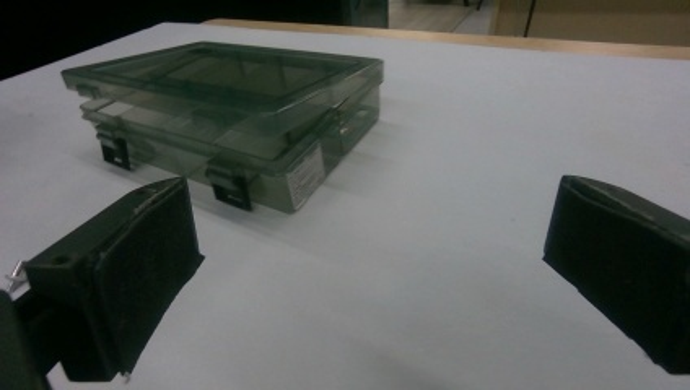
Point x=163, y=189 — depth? I'd say 7.8 centimetres.
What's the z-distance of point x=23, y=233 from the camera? Approximately 22.6 centimetres.
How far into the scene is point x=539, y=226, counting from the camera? About 18.5 centimetres from the camera.
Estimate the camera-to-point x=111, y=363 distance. I'd say 6.1 centimetres.
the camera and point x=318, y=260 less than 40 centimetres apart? Yes.
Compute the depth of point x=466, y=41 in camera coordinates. The camera is 46.2 centimetres from point x=466, y=41.
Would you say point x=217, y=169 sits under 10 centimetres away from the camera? No.
